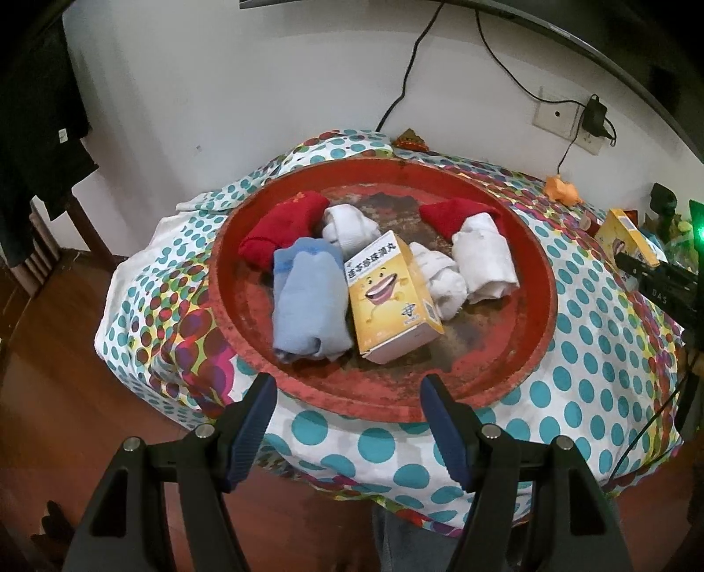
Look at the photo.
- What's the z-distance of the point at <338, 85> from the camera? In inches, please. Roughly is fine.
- About 15 in.
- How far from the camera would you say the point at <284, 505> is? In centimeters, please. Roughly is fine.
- About 60 cm.
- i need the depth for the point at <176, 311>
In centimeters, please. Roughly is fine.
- About 35 cm.
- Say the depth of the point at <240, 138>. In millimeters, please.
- About 496 mm.
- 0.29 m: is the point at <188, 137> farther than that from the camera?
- Yes.
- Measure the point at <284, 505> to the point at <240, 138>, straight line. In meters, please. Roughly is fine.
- About 0.96 m.
